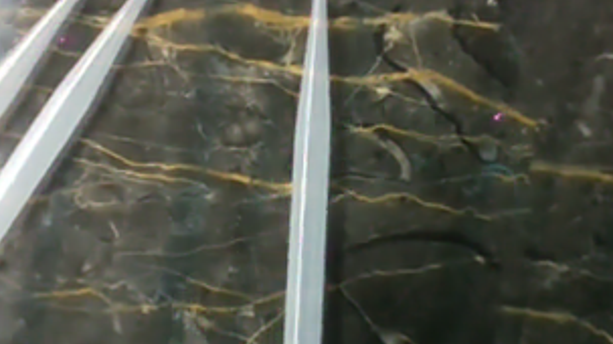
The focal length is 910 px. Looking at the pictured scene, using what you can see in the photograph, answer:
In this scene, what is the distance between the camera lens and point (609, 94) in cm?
25.0

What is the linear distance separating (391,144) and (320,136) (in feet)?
0.065

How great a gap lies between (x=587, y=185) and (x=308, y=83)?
82 millimetres

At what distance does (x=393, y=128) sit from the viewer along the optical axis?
0.255 meters

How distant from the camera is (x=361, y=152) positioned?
256 mm

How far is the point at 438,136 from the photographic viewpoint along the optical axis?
25.4 centimetres

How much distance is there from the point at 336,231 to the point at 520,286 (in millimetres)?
54

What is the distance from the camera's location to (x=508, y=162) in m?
0.253

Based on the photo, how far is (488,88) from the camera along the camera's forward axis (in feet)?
0.828

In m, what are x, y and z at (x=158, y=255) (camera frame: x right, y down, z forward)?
(-0.043, 0.024, 0.263)

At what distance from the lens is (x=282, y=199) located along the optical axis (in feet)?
0.850

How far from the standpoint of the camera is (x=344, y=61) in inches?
10.04

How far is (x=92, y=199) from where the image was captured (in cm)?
26.3

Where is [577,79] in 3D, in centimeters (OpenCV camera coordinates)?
(7.4, -2.5, 25.0)

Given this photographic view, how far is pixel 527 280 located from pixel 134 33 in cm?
13.0

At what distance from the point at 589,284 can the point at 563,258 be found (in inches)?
0.41

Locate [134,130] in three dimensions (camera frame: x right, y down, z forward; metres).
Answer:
(-0.049, -0.012, 0.261)

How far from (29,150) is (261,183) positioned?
0.221 feet
